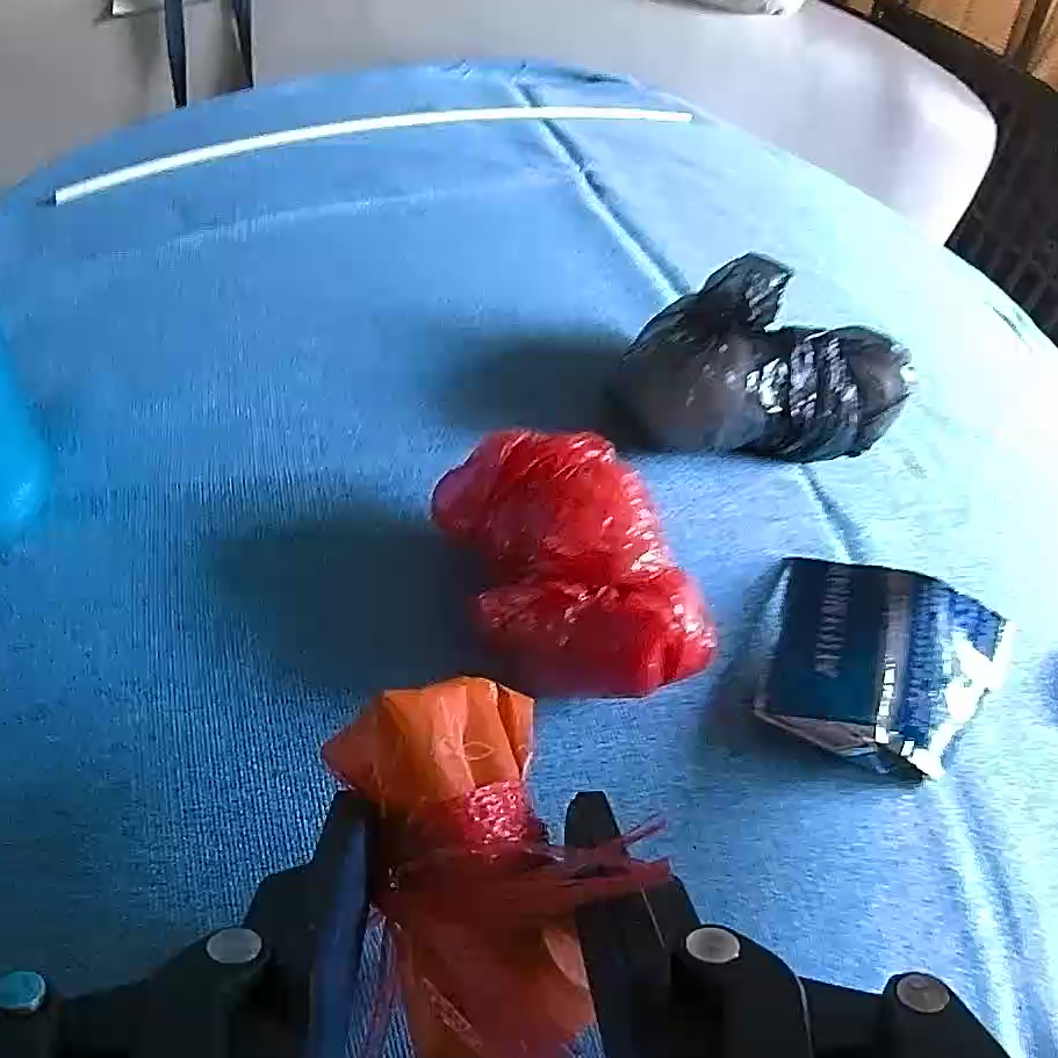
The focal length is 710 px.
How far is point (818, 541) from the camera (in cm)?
22.9
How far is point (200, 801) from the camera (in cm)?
15.5
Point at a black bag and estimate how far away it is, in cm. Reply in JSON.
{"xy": [767, 380], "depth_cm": 21.1}
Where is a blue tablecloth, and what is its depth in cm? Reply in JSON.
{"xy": [186, 391], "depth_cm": 22.7}
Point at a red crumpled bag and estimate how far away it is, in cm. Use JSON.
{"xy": [569, 566], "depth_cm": 16.0}
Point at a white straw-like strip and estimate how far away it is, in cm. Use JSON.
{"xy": [371, 126], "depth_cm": 39.3}
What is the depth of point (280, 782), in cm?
16.0
